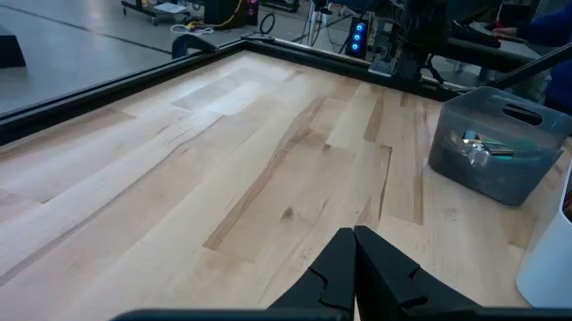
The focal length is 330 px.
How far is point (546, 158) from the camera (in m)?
0.340
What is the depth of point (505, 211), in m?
0.372
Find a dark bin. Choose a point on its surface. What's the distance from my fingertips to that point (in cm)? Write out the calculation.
Where the fingertips would meet: at (352, 239), depth ≈ 11.0 cm
Dark bin: at (500, 164), depth ≈ 36.4 cm
Ahead = object depth - fingertip depth = 36.4 - 11.0 = 25.4 cm
Right of the fingertips ≈ 19.1 cm
Down from the fingertips ≈ -4.0 cm
Total distance = sqrt(ahead^2 + right^2 + down^2) = sqrt(25.4^2 + 19.1^2 + (-4.0)^2) = 32.0 cm
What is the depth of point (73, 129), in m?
0.347
